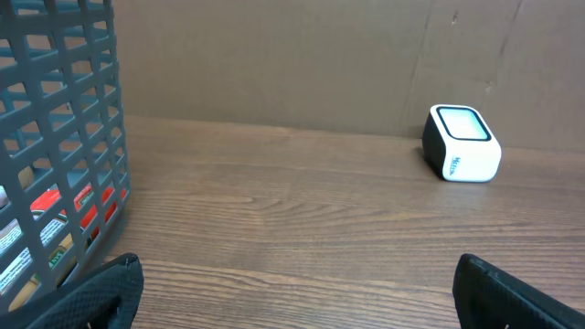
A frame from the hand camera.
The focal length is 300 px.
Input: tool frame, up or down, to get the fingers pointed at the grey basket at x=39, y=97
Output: Up.
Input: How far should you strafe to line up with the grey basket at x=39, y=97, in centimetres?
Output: Left: 14.8cm.
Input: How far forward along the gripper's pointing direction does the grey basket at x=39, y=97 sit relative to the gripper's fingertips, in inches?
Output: 4.0in.
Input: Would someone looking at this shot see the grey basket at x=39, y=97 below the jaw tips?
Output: No.
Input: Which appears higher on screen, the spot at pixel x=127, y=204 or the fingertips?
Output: The spot at pixel x=127, y=204.
